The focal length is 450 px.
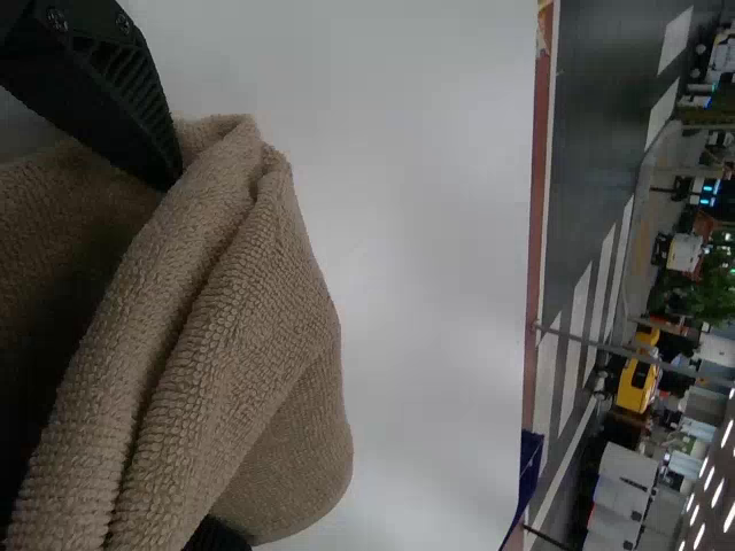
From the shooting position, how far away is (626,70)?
4082 millimetres

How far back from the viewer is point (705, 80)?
7267 millimetres

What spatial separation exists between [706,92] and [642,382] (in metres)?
4.841

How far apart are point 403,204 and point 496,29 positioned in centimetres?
17.1

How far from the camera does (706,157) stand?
8466mm

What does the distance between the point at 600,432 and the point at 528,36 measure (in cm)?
899.1

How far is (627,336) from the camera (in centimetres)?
786.5

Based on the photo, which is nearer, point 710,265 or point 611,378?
point 611,378

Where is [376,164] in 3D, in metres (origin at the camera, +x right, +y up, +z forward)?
(0.006, 0.067, 0.283)

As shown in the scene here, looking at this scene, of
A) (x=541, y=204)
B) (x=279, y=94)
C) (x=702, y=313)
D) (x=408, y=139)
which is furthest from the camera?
(x=702, y=313)

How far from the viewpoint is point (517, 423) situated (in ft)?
2.193

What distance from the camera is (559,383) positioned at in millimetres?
4808

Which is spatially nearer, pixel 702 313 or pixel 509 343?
pixel 509 343

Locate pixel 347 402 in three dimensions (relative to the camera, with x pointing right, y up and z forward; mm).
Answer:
(-14, -93, 319)

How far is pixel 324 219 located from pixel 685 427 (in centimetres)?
1013.7

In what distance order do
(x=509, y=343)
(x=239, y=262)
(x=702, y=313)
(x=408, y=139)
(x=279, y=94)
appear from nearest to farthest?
(x=239, y=262), (x=279, y=94), (x=408, y=139), (x=509, y=343), (x=702, y=313)

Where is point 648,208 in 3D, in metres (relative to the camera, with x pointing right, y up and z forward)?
(4.139, 0.924, 6.576)

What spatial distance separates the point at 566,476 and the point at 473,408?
22.763ft

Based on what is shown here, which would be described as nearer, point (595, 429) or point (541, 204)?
point (541, 204)

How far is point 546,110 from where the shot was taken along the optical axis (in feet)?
9.015

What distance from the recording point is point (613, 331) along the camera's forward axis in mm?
6835

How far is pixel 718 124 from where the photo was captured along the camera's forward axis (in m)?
6.911

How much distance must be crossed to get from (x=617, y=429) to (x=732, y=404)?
2.154 metres
